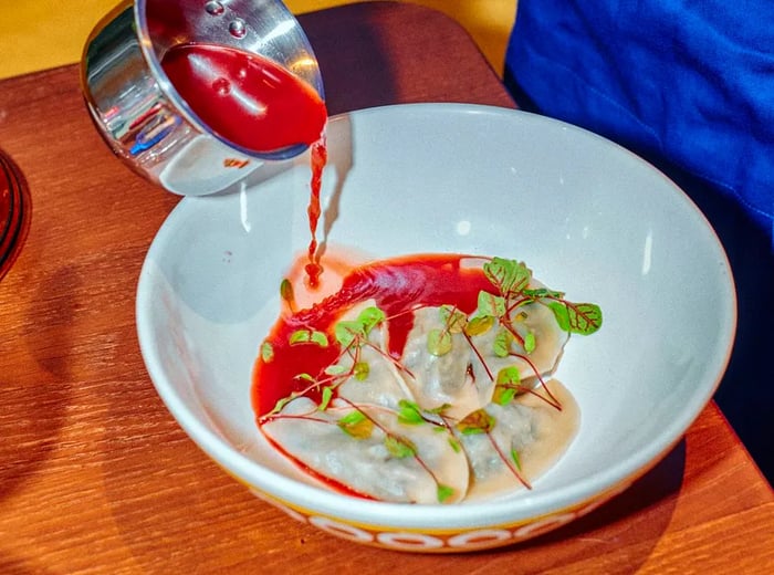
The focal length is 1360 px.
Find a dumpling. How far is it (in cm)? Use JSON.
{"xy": [372, 452], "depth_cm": 47.3}
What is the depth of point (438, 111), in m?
0.560
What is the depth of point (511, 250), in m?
0.565
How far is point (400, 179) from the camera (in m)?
0.571
